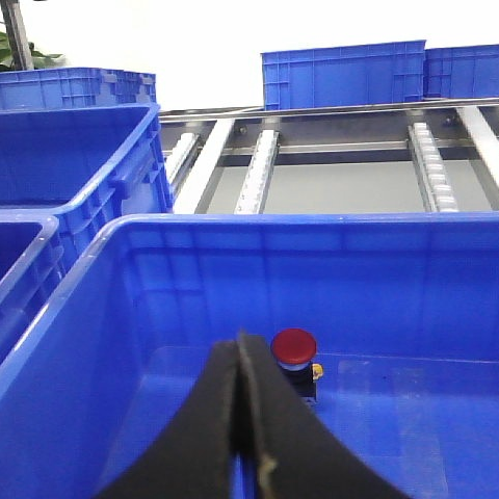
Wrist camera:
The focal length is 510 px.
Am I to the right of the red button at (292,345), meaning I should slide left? No.
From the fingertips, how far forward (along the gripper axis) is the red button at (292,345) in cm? Roughly 27.7 cm ahead of the tips.
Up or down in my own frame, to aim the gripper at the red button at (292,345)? Move the gripper down.
